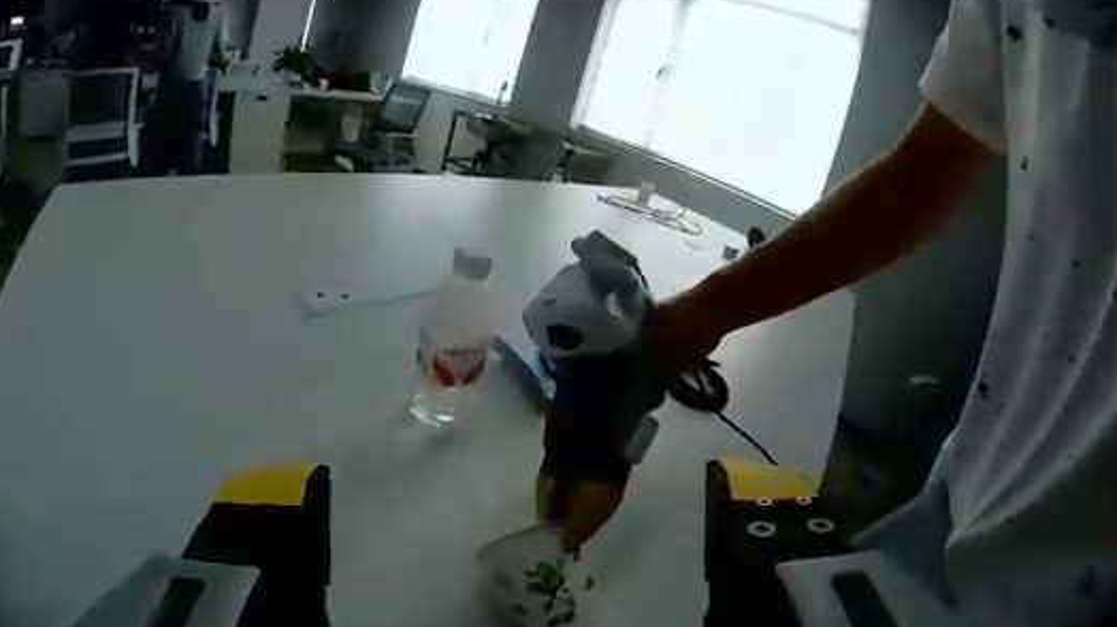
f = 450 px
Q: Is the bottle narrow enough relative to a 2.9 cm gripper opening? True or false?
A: False
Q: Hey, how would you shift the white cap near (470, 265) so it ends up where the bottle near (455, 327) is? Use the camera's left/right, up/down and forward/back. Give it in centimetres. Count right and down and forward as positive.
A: (-1.3, 4.9, 1.0)
